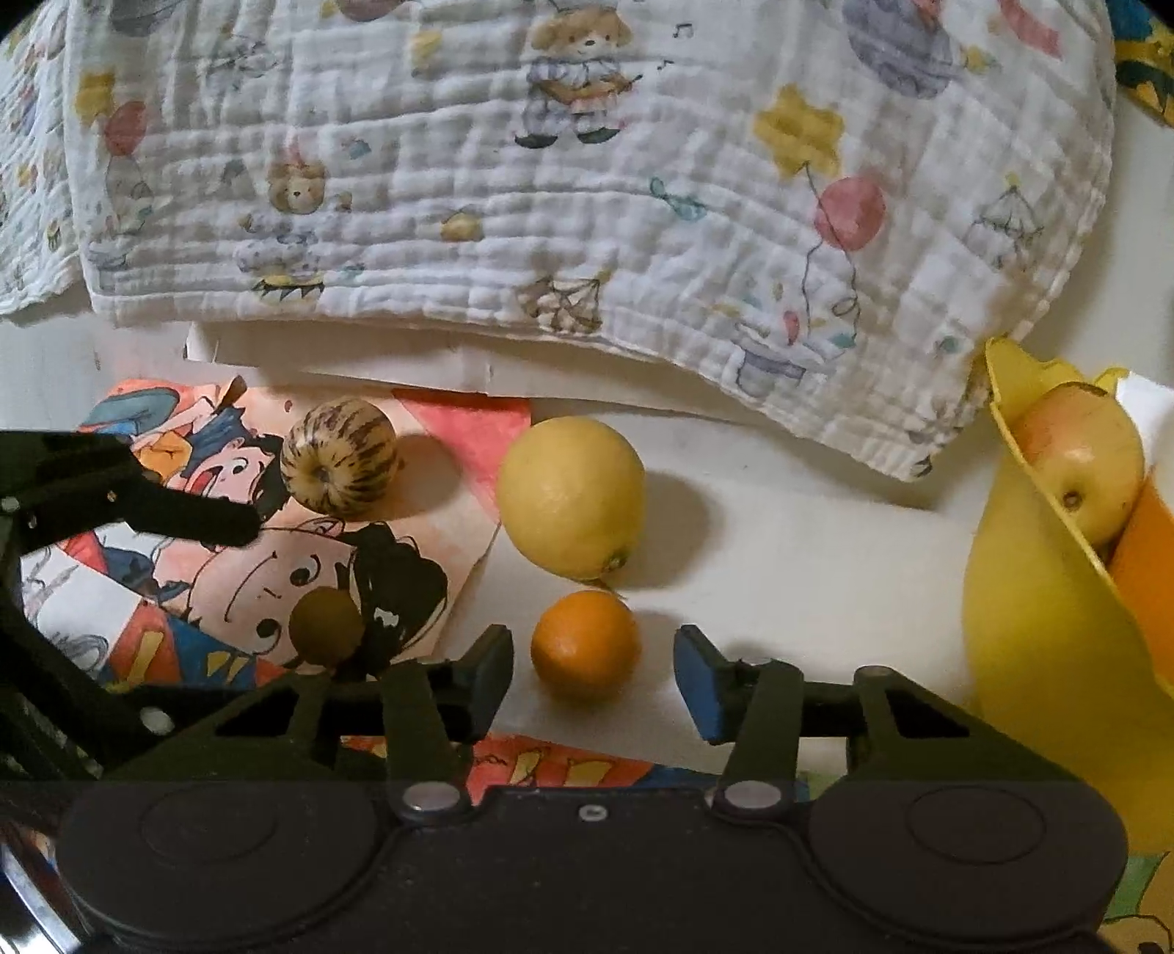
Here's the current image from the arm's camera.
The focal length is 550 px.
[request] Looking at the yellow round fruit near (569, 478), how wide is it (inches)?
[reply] Best guess: 2.1 inches.
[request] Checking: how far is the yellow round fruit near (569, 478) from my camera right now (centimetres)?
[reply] 18.1 centimetres or so.
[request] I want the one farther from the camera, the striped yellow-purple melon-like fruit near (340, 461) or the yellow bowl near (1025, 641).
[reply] The striped yellow-purple melon-like fruit is the more distant one.
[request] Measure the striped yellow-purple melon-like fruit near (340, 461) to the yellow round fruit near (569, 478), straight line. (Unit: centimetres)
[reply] 9.7 centimetres
